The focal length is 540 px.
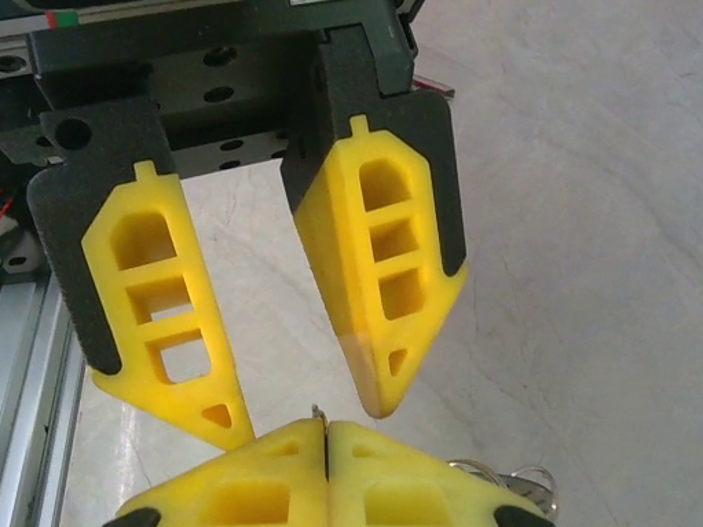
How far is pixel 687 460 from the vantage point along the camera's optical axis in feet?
0.87

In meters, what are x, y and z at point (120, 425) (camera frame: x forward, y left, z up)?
(0.271, 0.118, -0.083)

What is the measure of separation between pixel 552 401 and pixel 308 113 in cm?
22.2

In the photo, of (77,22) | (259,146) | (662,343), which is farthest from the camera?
(662,343)

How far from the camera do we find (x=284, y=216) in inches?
13.88

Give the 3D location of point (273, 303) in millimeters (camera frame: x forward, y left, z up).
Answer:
(314, 46, -23)

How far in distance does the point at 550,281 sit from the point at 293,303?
0.496 ft

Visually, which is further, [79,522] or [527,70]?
[527,70]

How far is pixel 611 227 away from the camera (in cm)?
34.7

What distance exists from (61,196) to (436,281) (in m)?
0.08

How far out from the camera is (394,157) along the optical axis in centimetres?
11.0

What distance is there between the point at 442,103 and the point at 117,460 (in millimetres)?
238

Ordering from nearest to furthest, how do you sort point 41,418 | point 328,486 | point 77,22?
point 328,486 < point 77,22 < point 41,418

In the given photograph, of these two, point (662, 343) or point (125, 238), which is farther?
point (662, 343)

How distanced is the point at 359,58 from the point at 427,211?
0.03 metres

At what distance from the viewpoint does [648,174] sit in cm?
37.5

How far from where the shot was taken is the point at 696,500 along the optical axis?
0.26 meters

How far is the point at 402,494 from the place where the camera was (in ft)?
0.24

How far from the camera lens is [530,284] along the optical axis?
32.3 centimetres

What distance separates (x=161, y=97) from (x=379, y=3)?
4.9cm

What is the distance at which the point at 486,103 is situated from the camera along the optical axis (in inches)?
16.49

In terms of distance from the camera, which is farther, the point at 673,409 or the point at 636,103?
the point at 636,103

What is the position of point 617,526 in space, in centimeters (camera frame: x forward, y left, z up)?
(24.8, -11.7, -11.6)
